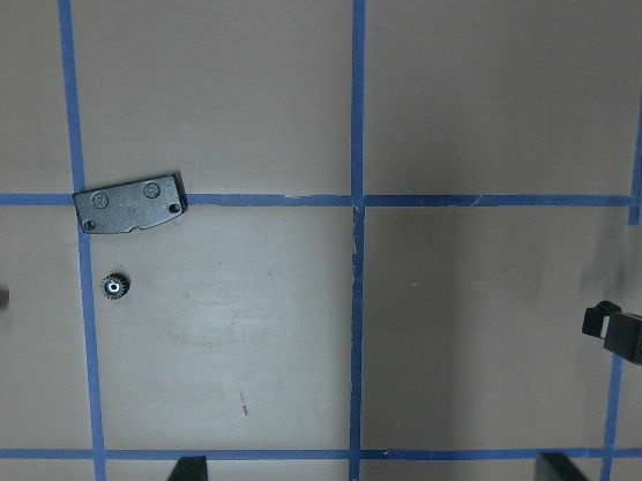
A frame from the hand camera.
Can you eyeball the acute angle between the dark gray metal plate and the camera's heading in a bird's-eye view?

79 deg.

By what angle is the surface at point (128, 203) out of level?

0 deg.

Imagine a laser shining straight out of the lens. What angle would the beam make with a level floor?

83 deg.

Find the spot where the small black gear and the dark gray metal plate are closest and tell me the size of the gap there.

3.7 cm.

